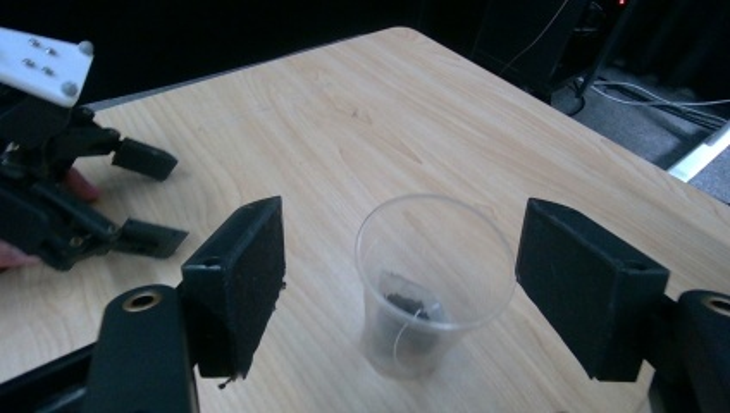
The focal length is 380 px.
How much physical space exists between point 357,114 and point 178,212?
199mm

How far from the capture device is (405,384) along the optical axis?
0.215 meters

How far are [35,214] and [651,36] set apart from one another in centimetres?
223.5

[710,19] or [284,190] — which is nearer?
[284,190]

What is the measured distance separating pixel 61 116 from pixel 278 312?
0.519 feet

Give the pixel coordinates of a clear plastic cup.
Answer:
(436, 279)

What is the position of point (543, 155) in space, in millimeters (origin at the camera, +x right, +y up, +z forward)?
(176, 50, 368)

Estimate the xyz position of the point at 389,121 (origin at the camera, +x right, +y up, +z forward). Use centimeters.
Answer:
(2.6, 8.8, 38.8)

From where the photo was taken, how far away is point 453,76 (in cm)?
46.3

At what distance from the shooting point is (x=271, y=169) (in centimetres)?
32.6

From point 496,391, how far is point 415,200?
126mm

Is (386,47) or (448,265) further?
(386,47)

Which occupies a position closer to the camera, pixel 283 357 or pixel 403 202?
pixel 403 202

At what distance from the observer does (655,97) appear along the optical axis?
1689mm

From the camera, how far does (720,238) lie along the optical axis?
0.310 metres

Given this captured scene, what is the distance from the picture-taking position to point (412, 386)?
8.44 inches

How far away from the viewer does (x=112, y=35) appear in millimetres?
637

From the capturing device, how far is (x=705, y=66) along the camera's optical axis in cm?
161.1

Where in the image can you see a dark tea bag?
(412, 308)
